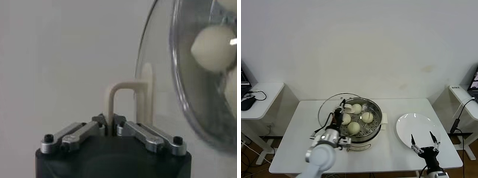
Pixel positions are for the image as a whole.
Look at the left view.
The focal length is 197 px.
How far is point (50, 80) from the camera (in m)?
0.56
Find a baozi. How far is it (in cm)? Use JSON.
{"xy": [214, 48], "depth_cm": 27.8}
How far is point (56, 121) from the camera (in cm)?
54.8
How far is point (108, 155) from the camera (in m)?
0.14
